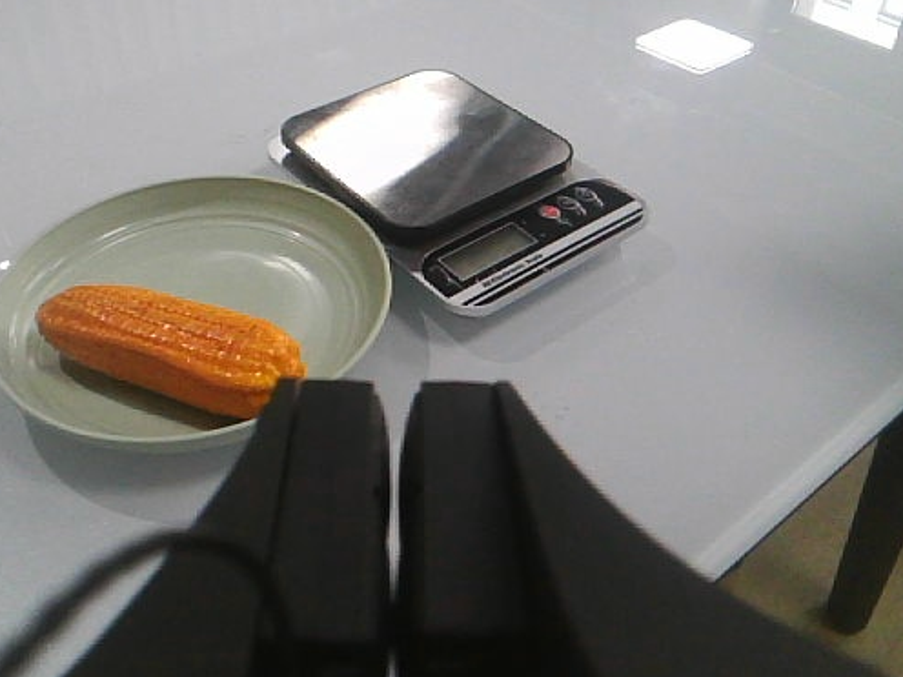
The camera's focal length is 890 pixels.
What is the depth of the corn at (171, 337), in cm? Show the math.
Actual span ≈ 4.3 cm
Edges: (156, 392), (183, 299)
Span in pixels = sqrt((183 - 156)^2 + (392 - 299)^2) = 97 px
Depth = focal length * actual span / span in pixels = 890 * 4.3 / 97 = 39.5 cm
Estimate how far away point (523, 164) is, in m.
0.52
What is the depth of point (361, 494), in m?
0.09
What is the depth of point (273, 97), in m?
0.66
